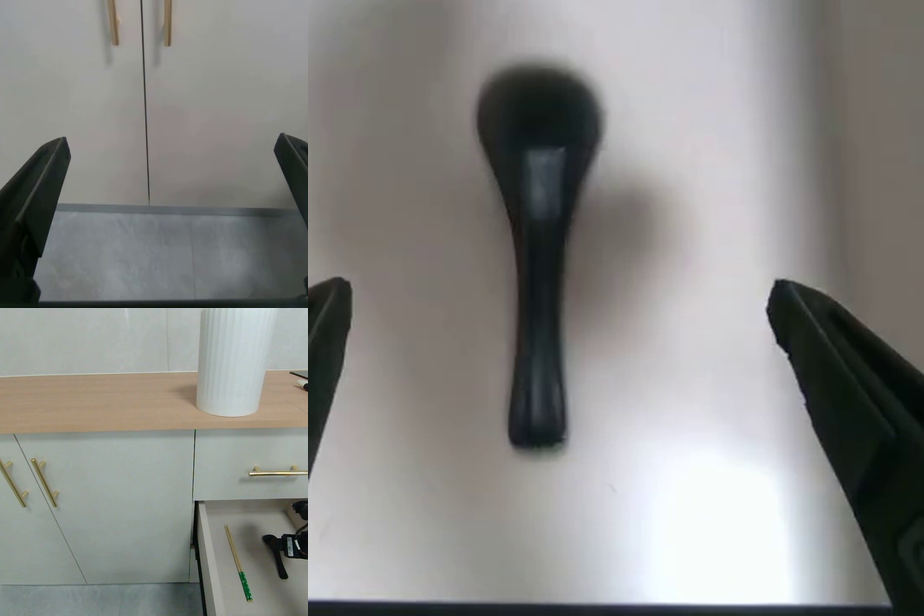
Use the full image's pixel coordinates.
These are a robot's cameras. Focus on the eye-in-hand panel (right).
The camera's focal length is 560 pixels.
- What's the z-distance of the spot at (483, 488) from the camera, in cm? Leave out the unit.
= 22.4
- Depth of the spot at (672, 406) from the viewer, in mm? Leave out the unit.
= 236
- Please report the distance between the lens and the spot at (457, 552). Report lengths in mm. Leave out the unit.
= 221
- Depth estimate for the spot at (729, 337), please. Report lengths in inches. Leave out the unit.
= 9.2
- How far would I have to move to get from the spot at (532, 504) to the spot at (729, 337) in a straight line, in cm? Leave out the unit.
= 10.5
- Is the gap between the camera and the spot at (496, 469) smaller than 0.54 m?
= Yes.
